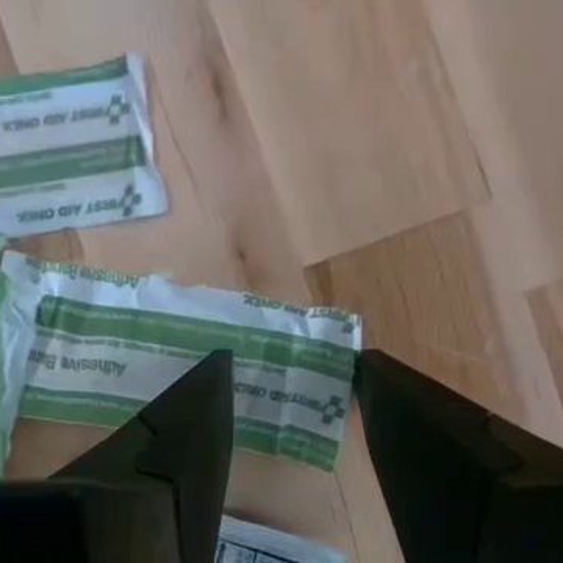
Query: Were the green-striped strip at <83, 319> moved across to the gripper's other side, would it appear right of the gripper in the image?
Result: Yes
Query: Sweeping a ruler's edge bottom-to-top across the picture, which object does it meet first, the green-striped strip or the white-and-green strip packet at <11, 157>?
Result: The green-striped strip
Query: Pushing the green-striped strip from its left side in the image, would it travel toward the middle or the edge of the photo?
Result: The middle
